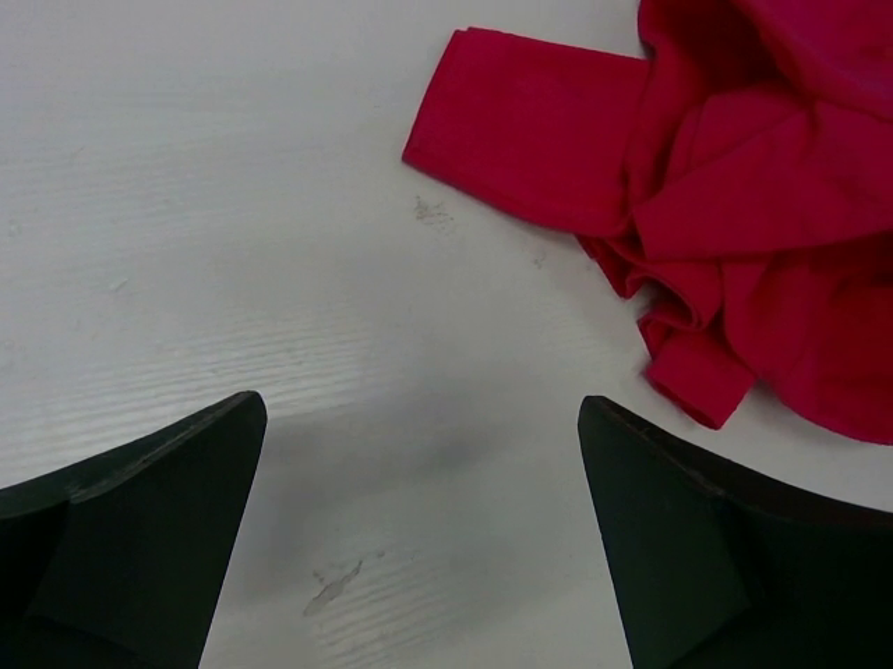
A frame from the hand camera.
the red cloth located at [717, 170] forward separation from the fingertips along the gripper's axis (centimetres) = 13.0
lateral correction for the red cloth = right
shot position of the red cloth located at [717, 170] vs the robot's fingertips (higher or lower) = higher
